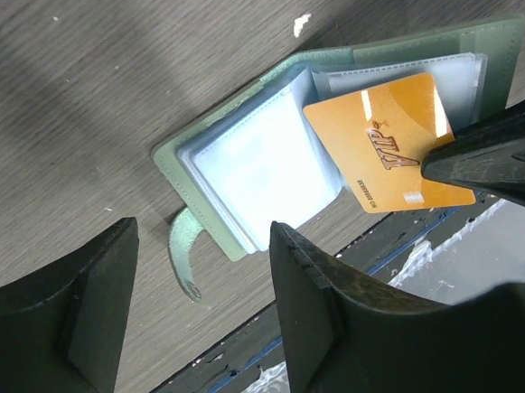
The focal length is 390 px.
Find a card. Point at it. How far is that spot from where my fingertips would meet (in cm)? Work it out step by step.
Where the fingertips would meet: pixel (200, 225), depth ~ 14.9 cm
Card: pixel (379, 126), depth ~ 17.0 cm
Ahead = object depth - fingertip depth = 17.0 - 14.9 = 2.1 cm
Right of the fingertips ~ 7.8 cm
Down from the fingertips ~ -4.1 cm
Total distance = sqrt(ahead**2 + right**2 + down**2) = sqrt(2.1**2 + 7.8**2 + (-4.1)**2) = 9.1 cm
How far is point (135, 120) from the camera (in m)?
0.16
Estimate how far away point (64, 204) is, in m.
0.17
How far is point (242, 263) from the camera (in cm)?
25.3
